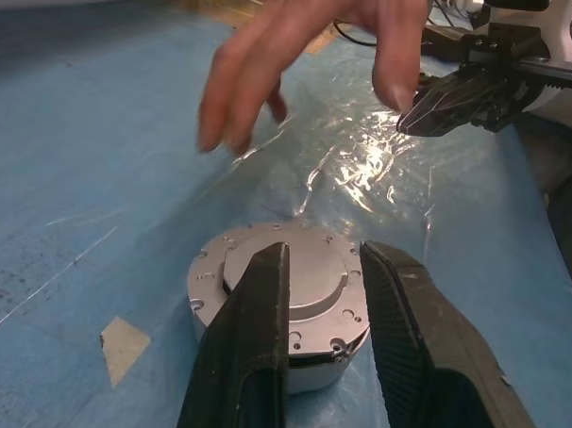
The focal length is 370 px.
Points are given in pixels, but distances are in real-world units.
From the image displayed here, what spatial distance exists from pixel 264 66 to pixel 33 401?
191 millimetres

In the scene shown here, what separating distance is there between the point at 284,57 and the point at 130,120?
0.705 feet

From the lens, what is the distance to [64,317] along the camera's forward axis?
0.19 m

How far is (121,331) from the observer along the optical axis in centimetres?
19.2

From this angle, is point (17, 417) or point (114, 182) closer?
point (17, 417)

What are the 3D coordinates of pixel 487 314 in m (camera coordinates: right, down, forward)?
(0.137, 0.069, 0.251)

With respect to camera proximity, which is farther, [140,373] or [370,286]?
[140,373]

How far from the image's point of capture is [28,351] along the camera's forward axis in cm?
17.5

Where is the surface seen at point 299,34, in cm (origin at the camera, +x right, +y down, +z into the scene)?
(0.7, -9.3, 19.5)

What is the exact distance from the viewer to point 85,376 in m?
0.17

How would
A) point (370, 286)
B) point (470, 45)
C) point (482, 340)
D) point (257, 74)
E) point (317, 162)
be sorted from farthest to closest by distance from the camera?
point (317, 162), point (470, 45), point (257, 74), point (370, 286), point (482, 340)

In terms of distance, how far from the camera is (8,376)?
0.541ft

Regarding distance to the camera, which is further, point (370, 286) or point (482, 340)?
point (370, 286)

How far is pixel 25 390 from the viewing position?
16.1cm

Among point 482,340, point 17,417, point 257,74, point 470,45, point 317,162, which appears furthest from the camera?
point 317,162

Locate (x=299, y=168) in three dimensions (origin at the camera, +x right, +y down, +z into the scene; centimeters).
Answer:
(1.3, -4.2, 34.7)

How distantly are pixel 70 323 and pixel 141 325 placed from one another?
3.5 centimetres

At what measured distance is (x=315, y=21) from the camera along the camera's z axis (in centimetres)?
19.4

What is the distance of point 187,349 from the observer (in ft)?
0.63

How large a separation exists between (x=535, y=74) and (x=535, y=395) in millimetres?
184

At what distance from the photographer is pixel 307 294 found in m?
0.16

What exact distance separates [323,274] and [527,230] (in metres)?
0.27

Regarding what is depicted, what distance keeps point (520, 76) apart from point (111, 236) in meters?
0.27
